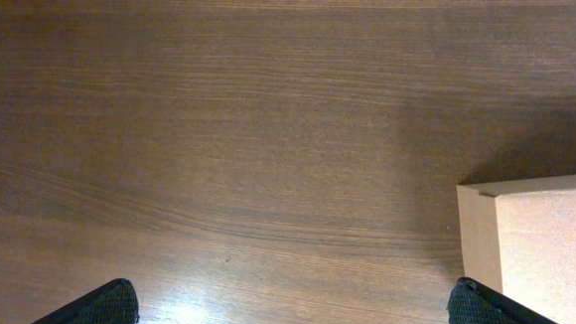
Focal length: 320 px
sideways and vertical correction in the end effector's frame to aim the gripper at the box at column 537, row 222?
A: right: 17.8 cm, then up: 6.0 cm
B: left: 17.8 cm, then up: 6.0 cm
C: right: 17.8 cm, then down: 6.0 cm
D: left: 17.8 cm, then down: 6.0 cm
C
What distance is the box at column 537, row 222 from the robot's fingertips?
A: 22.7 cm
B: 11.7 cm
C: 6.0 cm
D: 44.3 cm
A
